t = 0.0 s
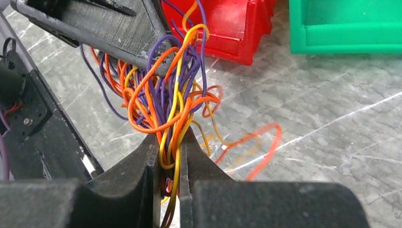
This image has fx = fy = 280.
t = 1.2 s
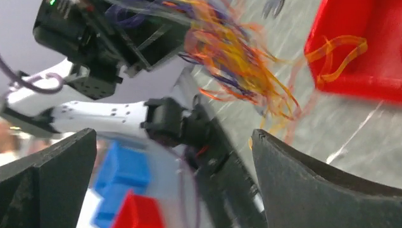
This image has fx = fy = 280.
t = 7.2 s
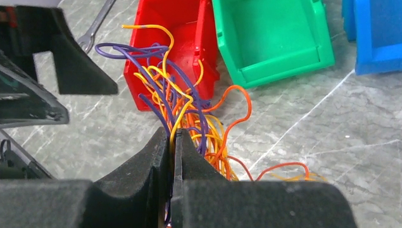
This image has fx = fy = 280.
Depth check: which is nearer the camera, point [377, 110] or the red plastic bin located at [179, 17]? point [377, 110]
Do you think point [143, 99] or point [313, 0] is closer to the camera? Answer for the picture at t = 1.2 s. point [313, 0]
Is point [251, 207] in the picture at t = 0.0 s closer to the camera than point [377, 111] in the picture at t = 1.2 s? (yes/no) yes
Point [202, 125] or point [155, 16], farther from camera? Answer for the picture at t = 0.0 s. point [202, 125]
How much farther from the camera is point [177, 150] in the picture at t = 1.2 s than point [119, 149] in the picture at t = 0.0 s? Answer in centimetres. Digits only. 34.6
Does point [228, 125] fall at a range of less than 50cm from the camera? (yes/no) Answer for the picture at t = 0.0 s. yes
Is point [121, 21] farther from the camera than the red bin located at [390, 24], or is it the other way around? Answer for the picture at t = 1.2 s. red bin located at [390, 24]
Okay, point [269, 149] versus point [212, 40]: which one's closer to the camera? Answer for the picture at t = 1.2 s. point [269, 149]
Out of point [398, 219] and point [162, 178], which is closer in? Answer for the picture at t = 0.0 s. point [162, 178]
